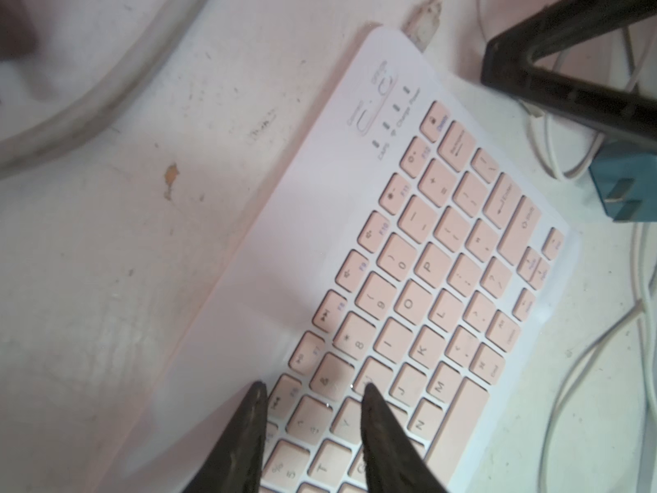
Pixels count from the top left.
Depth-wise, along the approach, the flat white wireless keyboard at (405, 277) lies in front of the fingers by 3.5 centimeters.
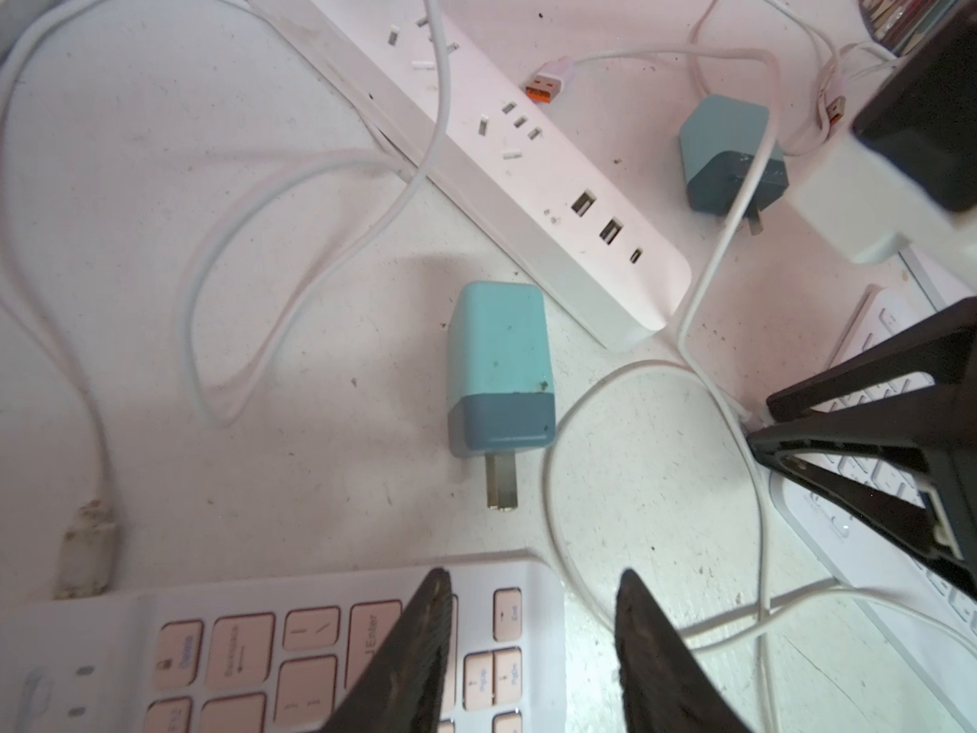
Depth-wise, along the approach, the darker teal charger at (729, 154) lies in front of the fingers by 14.3 centimeters.
